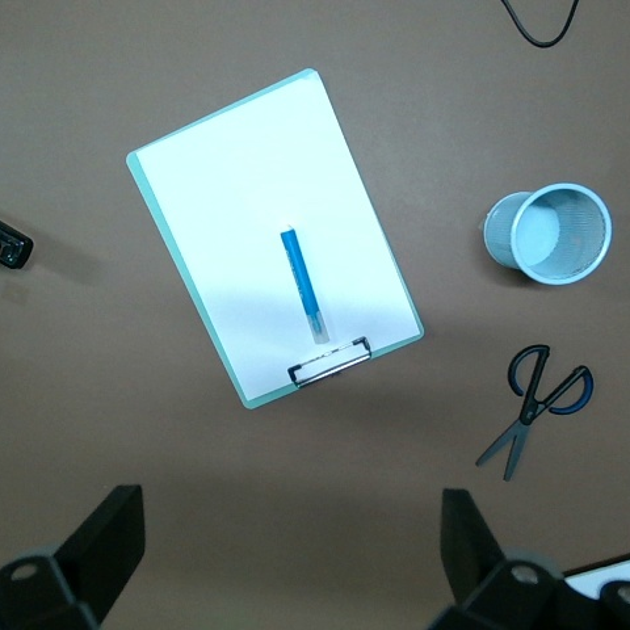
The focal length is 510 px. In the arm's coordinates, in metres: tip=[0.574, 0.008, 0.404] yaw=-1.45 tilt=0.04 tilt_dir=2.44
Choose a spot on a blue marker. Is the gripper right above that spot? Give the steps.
Blue marker: at (289, 236)
Spot straight below the gripper: (327, 319)
Offset right in the picture ≈ -0.038 m
Offset up in the picture ≈ 0.091 m
Picture right, in the arm's axes = (cos(yaw), sin(yaw)) = (cos(-1.45), sin(-1.45)) = (0.121, -0.993)
Picture up, in the arm's axes = (-sin(yaw), cos(yaw)) = (0.993, 0.121)
Move = offset right × picture right + offset up × picture up = -0.038 × (0.121, -0.993) + 0.091 × (0.993, 0.121) = (0.086, 0.049) m
Goal = tip + move = (0.574, 0.008) + (0.086, 0.049) = (0.660, 0.057) m
Distance to move = √(0.086² + 0.049²) = 0.099 m
Lined up (within 0.02 m)? 0.099 ≥ 0.02, so no
